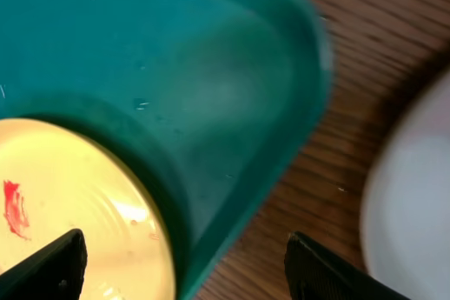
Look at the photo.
The left/right gap between the gripper fingers and the white plate at [413, 203] measures 110mm right.
To point right at the turquoise tray at [178, 70], I need to shift 4mm left and 42mm up.
For the fingertips to be even with the white plate at [413, 203], the arm must advance 39mm.
The approach-axis offset between the TCP and the turquoise tray at [178, 70] is 86mm.
